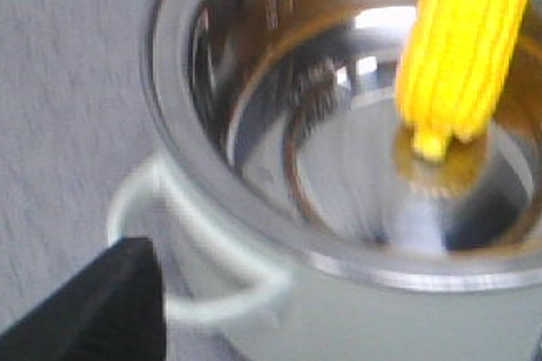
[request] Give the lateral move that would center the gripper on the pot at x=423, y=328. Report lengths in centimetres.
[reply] Right by 1.6 cm.
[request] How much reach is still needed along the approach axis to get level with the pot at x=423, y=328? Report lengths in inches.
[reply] 5.2 in.
